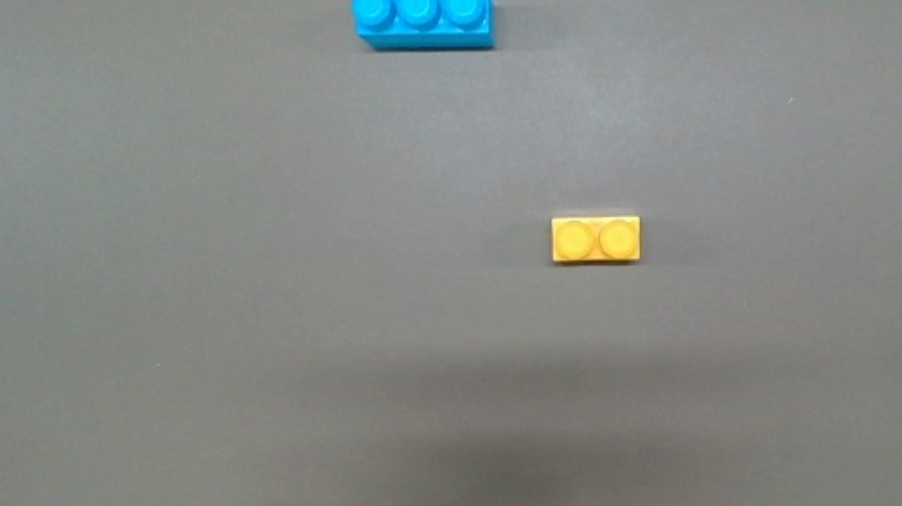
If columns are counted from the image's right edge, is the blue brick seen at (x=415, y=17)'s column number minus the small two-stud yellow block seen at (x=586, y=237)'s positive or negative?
positive

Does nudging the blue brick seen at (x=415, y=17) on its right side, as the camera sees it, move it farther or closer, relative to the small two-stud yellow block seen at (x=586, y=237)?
farther

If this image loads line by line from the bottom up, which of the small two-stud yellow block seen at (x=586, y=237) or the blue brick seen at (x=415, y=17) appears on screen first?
the small two-stud yellow block

